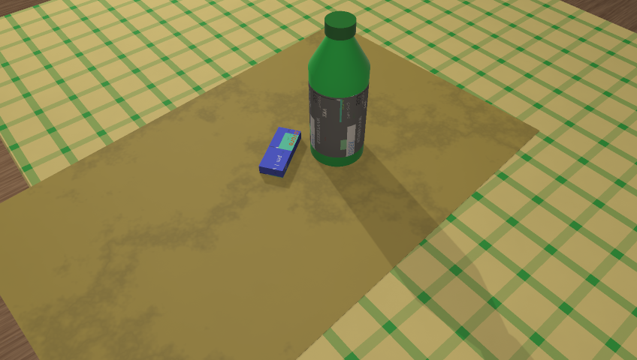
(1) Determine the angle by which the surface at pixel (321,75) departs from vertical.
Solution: 29 deg.
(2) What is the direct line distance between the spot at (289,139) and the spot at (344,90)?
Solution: 11.9 cm.
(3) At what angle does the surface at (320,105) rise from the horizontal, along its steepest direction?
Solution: 90 deg.
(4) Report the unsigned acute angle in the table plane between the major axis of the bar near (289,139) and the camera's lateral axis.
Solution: 74 deg.
